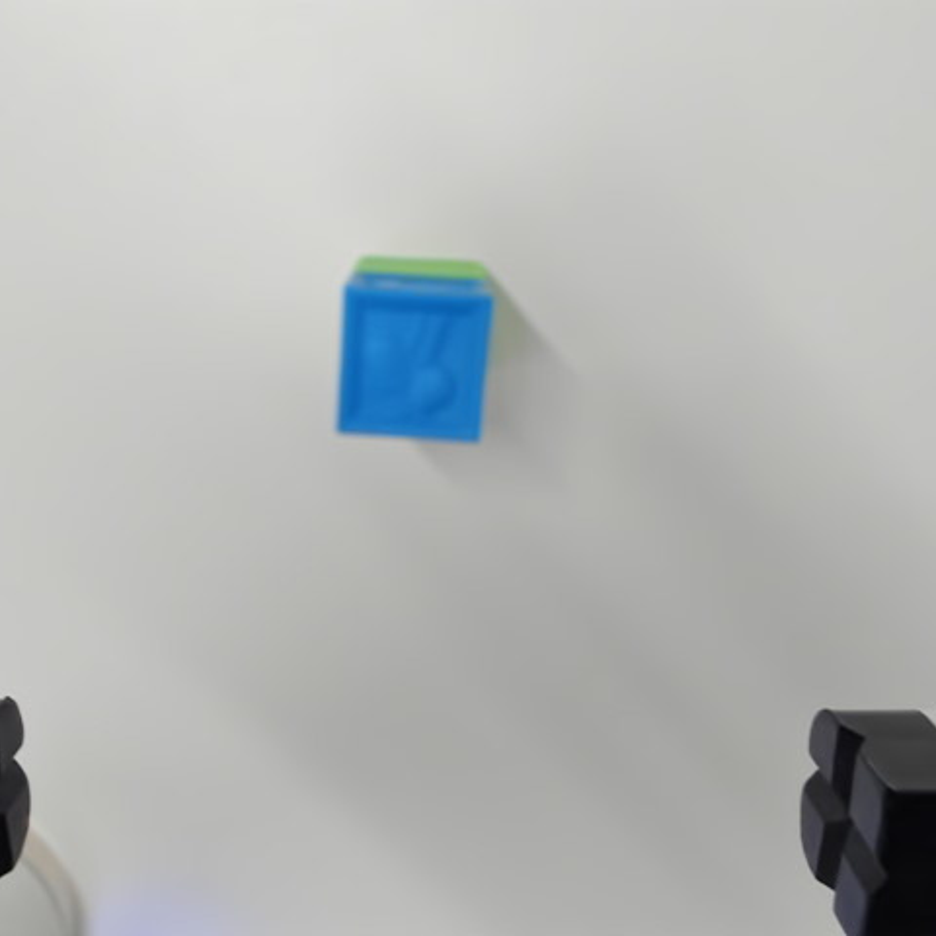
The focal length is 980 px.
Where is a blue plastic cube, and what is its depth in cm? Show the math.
Pixel: (414, 312)
Opposite edges: (343, 343), (485, 353)
Apparent span = sqrt((485 - 343)^2 + (353 - 343)^2) = 142 px
Real span ≈ 5.1 cm
Depth = focal length * real span / apparent span = 980 * 5.1 / 142 = 35.2 cm
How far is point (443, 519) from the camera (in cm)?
48.3
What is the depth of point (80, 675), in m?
0.50
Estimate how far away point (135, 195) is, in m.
0.44
